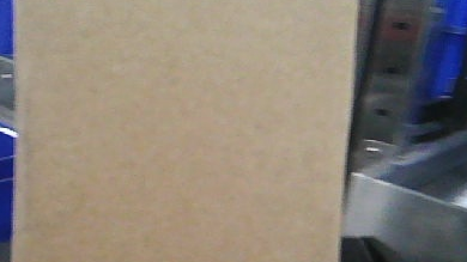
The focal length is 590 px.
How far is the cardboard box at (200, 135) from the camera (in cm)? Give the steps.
Actual span ≈ 4.6 cm
Edge pixels: (18, 133), (348, 138)
Span in pixels = √((348 − 18)² + (138 − 133)²) = 330 px
Distance = focal length × actual span ÷ span in pixels = 590 × 4.6 ÷ 330 = 8.2 cm
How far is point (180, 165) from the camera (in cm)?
8.2
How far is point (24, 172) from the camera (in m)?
0.09
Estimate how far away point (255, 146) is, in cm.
8.2
